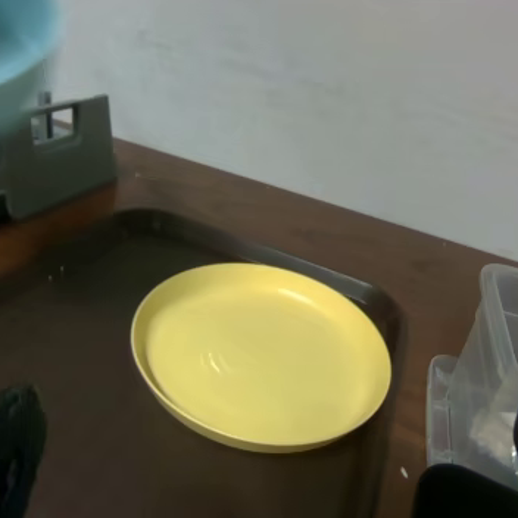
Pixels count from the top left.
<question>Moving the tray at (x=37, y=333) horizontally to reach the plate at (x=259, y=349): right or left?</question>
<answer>right</answer>
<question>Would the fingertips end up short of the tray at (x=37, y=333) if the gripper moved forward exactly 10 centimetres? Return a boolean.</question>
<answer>true</answer>
